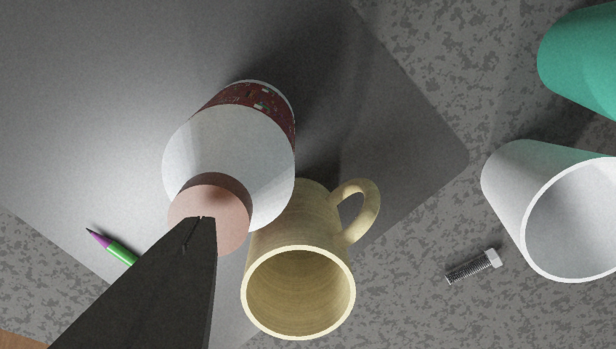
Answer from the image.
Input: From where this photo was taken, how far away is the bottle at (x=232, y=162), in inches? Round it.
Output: Maybe 6 inches.
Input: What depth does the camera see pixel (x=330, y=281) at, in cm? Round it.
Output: Maybe 27 centimetres.
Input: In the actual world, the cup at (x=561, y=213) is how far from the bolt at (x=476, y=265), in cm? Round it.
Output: 8 centimetres
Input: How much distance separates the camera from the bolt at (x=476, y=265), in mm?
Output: Roughly 331 millimetres.
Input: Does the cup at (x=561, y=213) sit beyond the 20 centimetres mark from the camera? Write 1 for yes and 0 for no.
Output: 1
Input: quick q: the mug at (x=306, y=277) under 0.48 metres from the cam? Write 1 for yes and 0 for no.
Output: 1
